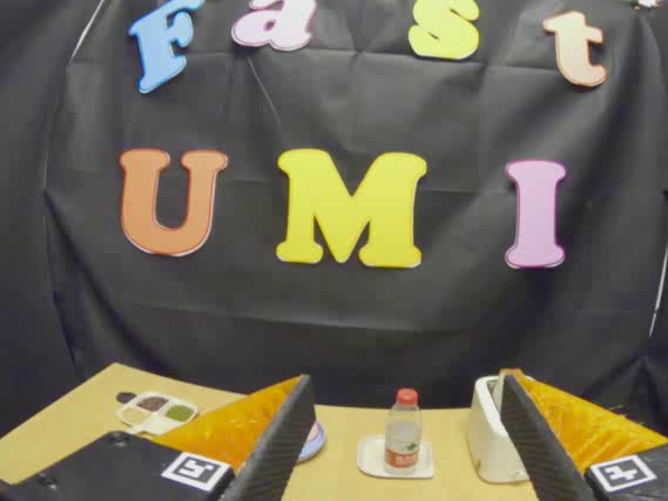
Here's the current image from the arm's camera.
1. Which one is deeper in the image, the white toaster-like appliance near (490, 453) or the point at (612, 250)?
The point at (612, 250)
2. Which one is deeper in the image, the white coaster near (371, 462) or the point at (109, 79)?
The point at (109, 79)
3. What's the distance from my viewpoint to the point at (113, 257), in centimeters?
94.8 centimeters
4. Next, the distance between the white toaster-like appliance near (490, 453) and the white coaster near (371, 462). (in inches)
8.7 inches
